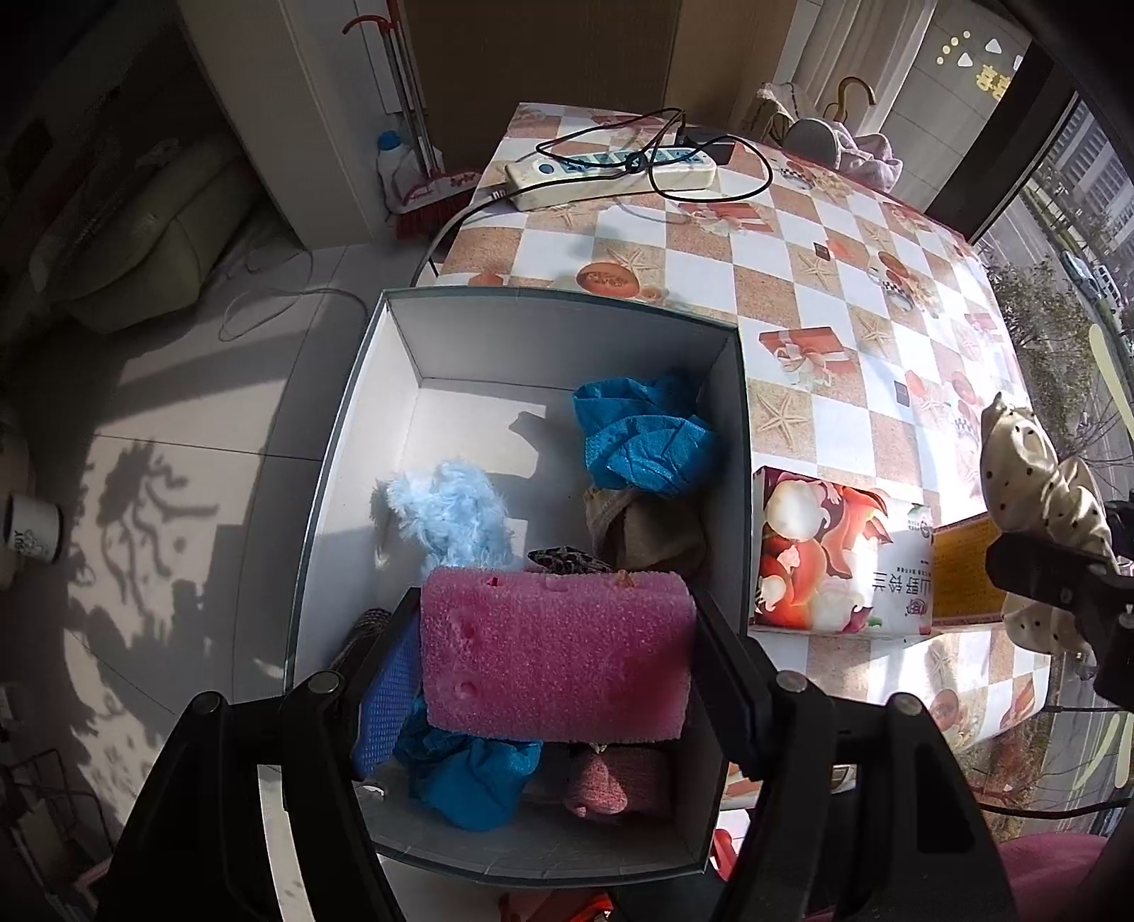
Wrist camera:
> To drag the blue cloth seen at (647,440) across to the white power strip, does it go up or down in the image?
Up
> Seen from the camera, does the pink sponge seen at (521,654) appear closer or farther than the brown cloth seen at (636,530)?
Closer
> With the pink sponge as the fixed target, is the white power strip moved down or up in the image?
Down
